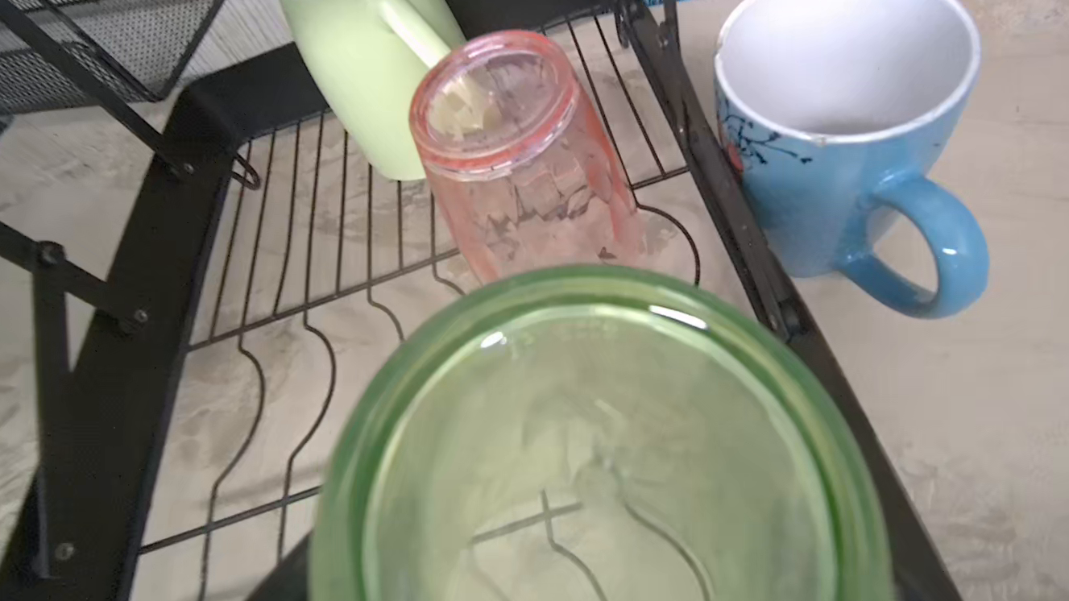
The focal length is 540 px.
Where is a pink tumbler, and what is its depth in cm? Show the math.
Pixel: (527, 181)
Opposite edges: (437, 204), (604, 130)
Apparent size = sqrt((604 - 437)**2 + (204 - 130)**2) = 183 px
Real size ~ 6.8 cm
Depth = focal length * real size / apparent size = 540 * 6.8 / 183 = 20.1 cm
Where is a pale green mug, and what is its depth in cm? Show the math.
Pixel: (366, 10)
Opposite edges: (318, 86), (449, 11)
Apparent size = sqrt((449 - 318)**2 + (86 - 11)**2) = 151 px
Real size ~ 7.3 cm
Depth = focal length * real size / apparent size = 540 * 7.3 / 151 = 26.1 cm
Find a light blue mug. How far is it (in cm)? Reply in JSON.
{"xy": [849, 50], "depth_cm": 21.8}
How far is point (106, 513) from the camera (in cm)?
22.5
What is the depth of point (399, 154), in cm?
30.4
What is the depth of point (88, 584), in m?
0.21
